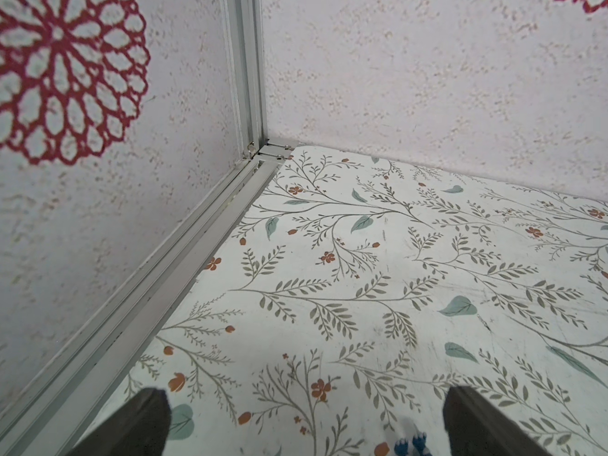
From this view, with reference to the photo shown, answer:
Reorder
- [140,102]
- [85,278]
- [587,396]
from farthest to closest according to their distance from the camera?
[140,102] > [85,278] > [587,396]

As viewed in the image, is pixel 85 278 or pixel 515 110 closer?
pixel 85 278

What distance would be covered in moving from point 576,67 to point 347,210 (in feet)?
0.975

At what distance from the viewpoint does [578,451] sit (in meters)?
0.182

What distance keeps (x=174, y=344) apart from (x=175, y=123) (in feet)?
0.729

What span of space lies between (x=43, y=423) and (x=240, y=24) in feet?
1.389

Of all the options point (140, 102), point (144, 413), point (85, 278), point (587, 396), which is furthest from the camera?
point (140, 102)

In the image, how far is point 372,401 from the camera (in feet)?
0.672

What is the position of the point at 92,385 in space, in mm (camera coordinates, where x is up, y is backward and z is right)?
(-101, -216, -144)

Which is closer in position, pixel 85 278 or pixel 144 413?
pixel 144 413

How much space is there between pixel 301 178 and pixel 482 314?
0.248 metres

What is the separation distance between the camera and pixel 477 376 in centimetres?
21.6

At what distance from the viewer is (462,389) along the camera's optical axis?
8.8cm

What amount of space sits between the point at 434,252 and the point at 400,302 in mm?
75

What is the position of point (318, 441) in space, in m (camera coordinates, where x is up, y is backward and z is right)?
(-0.123, -0.189, 0.009)

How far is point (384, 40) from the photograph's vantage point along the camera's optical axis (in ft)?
1.264

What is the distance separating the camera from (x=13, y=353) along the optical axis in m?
0.228

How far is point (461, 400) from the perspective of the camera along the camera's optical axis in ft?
0.279

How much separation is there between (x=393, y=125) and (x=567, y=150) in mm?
222

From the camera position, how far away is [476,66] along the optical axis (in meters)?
0.366

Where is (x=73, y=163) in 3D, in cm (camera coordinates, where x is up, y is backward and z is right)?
(4.8, -24.9, -18.0)

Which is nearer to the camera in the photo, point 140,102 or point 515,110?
point 140,102

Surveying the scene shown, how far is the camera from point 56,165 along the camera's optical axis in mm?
238
